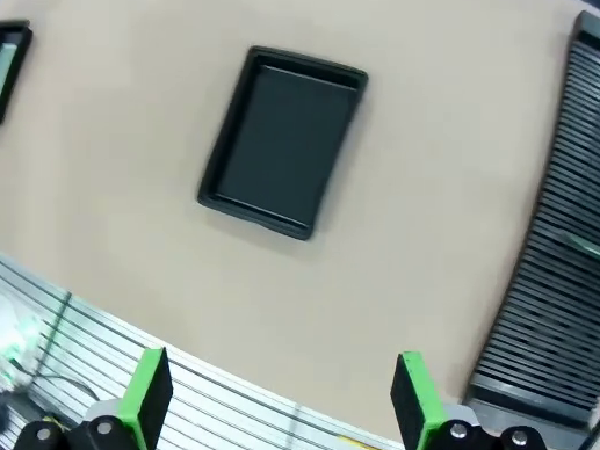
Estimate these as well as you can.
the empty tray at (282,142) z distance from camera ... 46.1 centimeters
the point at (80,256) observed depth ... 50.8 centimeters
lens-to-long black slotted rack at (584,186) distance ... 38.4 centimeters
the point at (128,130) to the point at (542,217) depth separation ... 10.4 centimeters
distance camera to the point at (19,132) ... 53.3 centimeters
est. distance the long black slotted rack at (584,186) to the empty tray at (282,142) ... 34.6 centimeters
